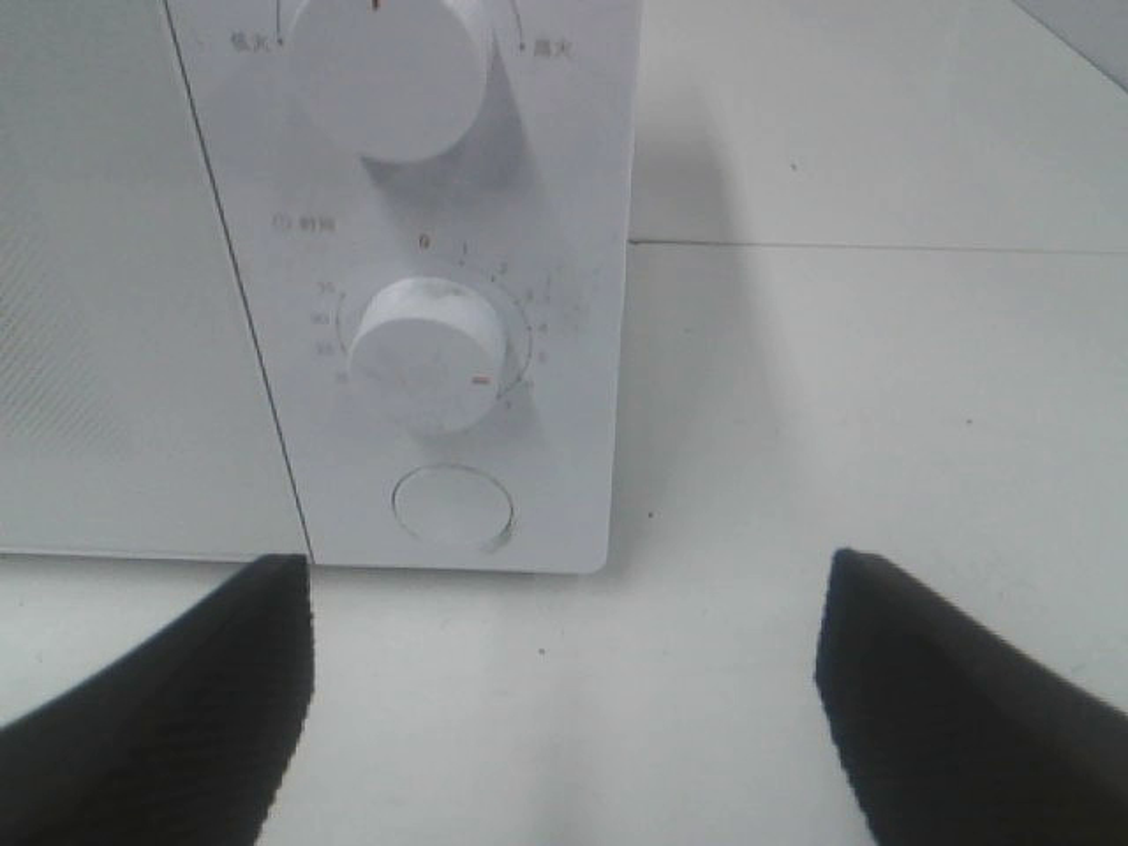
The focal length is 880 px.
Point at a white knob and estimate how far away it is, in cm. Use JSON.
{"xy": [390, 71], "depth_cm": 16.5}
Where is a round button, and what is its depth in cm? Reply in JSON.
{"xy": [452, 506], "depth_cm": 26.1}
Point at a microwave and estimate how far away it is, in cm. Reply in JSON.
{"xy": [314, 233], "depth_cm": 20.6}
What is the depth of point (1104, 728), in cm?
7.6
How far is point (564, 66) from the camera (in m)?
0.18
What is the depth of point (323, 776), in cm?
24.4
